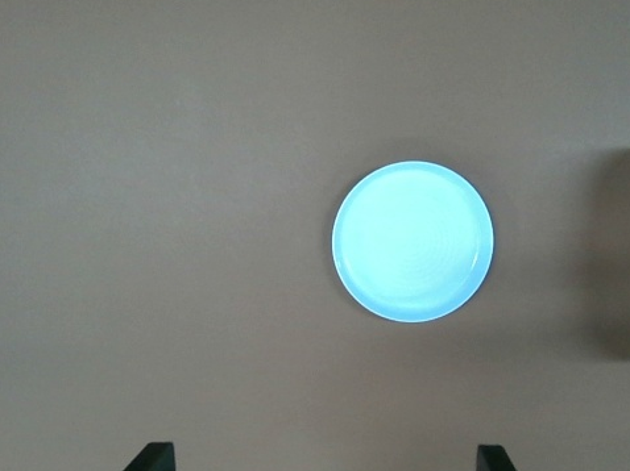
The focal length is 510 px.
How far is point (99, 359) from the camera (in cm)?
62.1
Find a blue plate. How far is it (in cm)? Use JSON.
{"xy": [413, 229], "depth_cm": 60.1}
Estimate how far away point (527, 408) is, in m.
0.63
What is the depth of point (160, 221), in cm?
60.1
